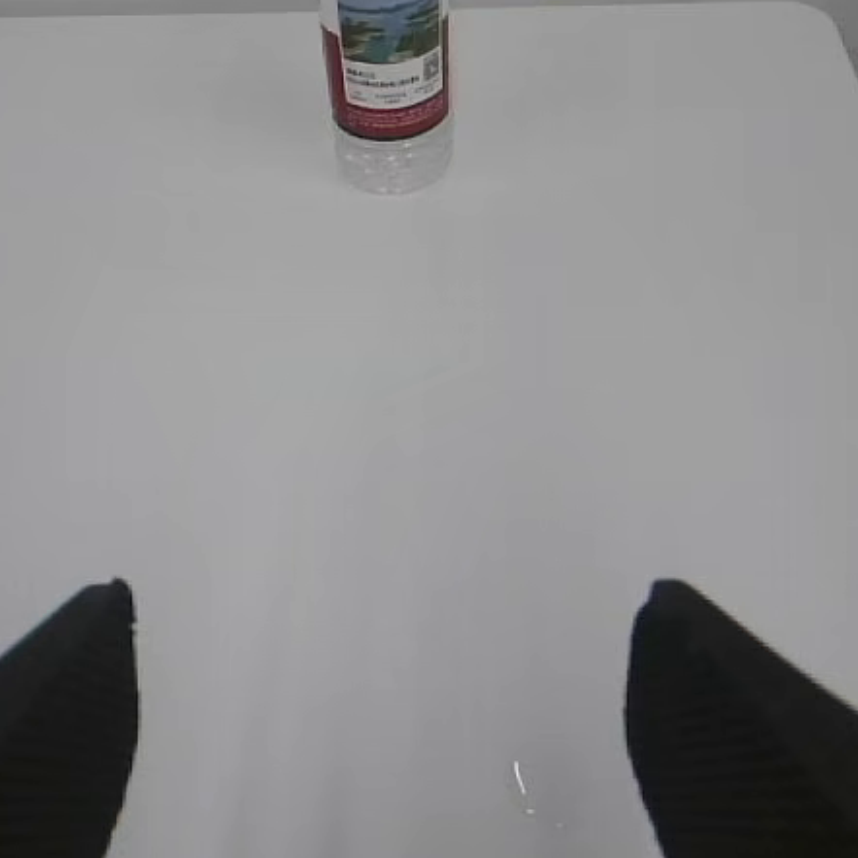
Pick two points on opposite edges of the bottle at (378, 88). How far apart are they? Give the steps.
Real size ≈ 5.8 cm
Edge pixels: (331, 90), (449, 87)
Apparent size = √((449 - 331)² + (90 - 87)²) = 118 px
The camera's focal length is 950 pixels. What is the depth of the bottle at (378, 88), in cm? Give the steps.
Depth = focal length × real size / apparent size = 950 × 5.8 / 118 = 46.7 cm
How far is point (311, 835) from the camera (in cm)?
30.9
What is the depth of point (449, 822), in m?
0.309
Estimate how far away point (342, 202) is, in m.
0.506
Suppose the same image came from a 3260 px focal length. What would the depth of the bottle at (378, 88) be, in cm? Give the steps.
Depth = focal length × real size / apparent size = 3260 × 5.8 / 118 = 160.2 cm
